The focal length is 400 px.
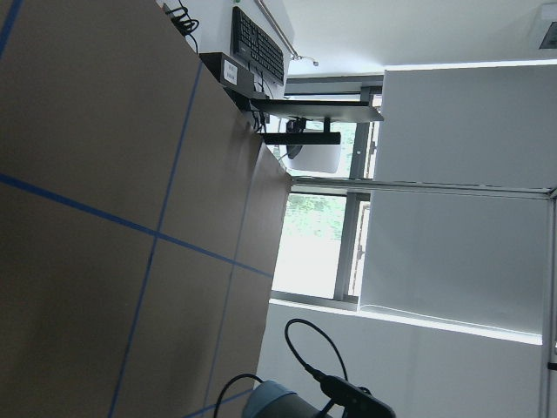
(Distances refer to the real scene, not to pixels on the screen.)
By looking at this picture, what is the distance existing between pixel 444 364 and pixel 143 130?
82.35 inches

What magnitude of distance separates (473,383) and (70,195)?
2.226m

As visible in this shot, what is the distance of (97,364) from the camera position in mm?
636

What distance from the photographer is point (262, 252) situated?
1.237 m

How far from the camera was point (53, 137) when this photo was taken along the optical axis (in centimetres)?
53.4

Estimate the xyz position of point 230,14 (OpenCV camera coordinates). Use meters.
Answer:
(-0.138, -0.563, 1.157)

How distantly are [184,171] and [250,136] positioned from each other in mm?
319

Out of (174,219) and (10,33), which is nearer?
(10,33)

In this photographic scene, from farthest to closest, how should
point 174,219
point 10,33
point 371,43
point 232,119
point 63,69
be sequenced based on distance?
point 371,43 → point 232,119 → point 174,219 → point 63,69 → point 10,33

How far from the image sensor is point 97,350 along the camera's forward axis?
2.081 ft

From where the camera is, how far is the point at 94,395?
633 mm

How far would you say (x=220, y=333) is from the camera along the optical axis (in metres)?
1.019

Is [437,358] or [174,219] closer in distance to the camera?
[174,219]

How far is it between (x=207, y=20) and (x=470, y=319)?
2.053 metres

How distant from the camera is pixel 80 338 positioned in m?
0.600

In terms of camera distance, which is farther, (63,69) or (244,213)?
(244,213)

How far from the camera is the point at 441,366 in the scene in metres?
2.174

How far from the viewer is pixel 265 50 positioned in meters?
1.351

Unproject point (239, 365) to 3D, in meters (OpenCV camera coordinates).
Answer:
(-0.110, 0.439, 1.146)

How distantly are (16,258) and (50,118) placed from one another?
183 mm

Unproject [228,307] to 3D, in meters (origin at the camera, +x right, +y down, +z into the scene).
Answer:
(-0.130, 0.252, 1.049)

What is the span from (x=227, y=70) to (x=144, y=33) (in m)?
0.386

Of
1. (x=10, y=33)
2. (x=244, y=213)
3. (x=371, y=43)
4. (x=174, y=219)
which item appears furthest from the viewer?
(x=371, y=43)
